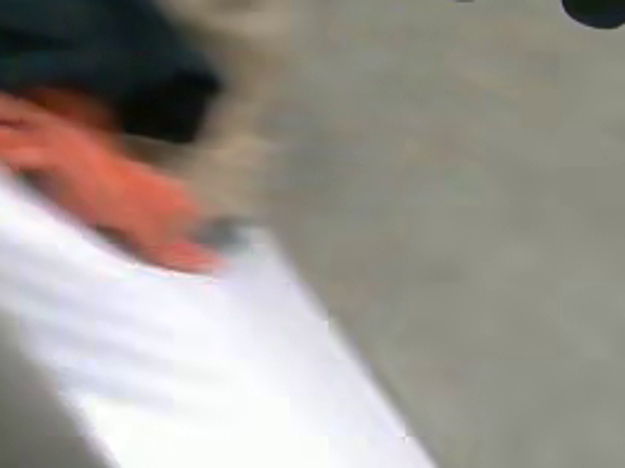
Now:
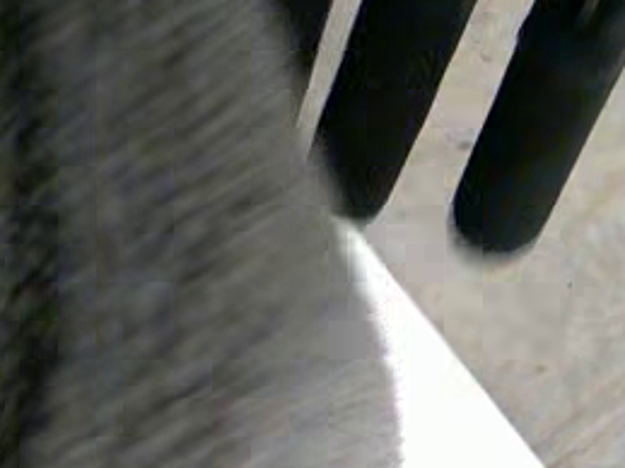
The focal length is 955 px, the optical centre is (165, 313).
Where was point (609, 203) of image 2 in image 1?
[560, 316]
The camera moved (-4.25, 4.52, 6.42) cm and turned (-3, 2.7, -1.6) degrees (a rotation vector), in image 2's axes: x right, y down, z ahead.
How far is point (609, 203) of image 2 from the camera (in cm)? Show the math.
Same point in image 1: (560, 316)
Lens distortion: small
Without the rotation = (560, 316) rotated by (3, -2.7, 1.6) degrees = (509, 277)
Shift in x = 509 − 609 = -100 px
Pixels from centre = 509 − 165 = 344 px
Depth = (focal length × move right − pixels from centre × move ahead) ÷ shift = (955 × (-4.25) − 344 × 6.42) ÷ (-100) = (-4058.75 − 2208.48) ÷ (-100) = -6267.23 ÷ (-100) = 62.7 cm
